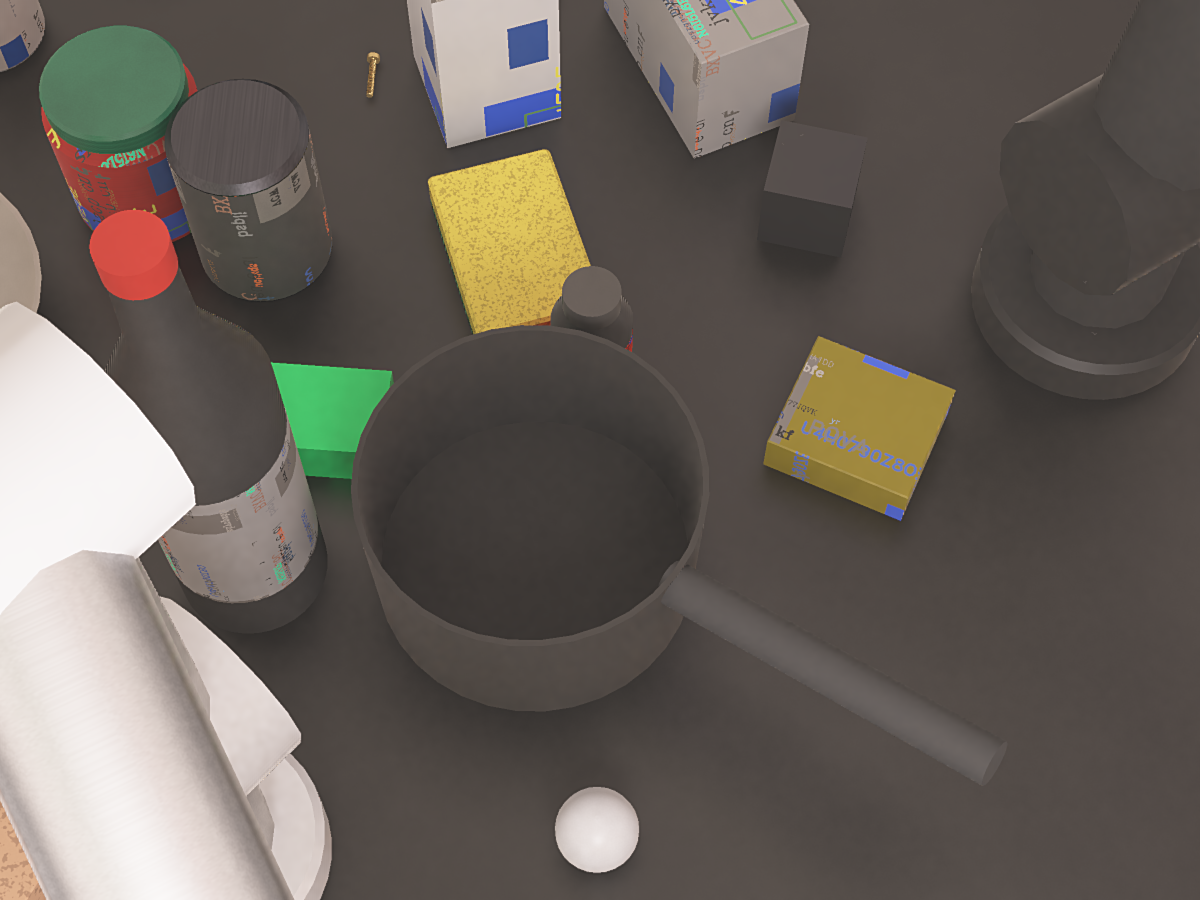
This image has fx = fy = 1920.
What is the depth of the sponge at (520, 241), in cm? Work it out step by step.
Actual size ≈ 7.3 cm
Edge pixels: (450, 264), (575, 224)
Apparent size = sqrt((575 - 450)^2 + (264 - 224)^2) = 131 px
Depth = focal length * actual size / apparent size = 1920 * 7.3 / 131 = 107.0 cm
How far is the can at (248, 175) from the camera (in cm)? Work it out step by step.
Actual size ≈ 12.5 cm
Edge pixels: (218, 82), (289, 296)
Apparent size = sqrt((289 - 218)^2 + (296 - 82)^2) = 225 px
Depth = focal length * actual size / apparent size = 1920 * 12.5 / 225 = 106.7 cm
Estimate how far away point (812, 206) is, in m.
1.04
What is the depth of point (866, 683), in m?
0.84
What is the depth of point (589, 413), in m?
1.01
